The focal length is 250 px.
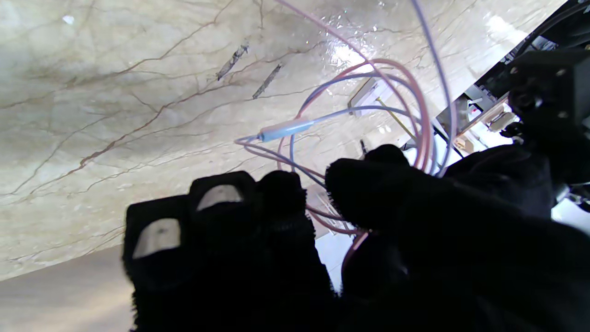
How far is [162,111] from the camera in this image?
0.763 ft

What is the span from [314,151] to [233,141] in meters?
0.216

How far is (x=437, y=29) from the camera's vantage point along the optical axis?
38.4 centimetres

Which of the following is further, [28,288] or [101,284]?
[101,284]

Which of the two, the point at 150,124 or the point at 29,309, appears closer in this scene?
the point at 150,124

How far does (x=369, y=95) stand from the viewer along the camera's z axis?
405 mm

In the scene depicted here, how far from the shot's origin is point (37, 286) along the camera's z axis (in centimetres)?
33.1

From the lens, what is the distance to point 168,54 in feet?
0.631

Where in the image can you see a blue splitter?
(285, 128)

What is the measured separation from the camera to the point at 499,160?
0.510 feet

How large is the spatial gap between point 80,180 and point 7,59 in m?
0.136

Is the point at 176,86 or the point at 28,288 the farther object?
the point at 28,288

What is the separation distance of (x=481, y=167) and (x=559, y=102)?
0.180 feet

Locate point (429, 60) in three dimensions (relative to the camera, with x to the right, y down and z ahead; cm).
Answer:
(24.5, -19.3, 45.7)

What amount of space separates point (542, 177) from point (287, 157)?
0.347 metres

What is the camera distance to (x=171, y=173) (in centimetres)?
31.5

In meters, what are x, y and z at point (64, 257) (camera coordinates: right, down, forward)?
(-0.310, 0.123, 0.334)

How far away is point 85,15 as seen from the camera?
146 mm
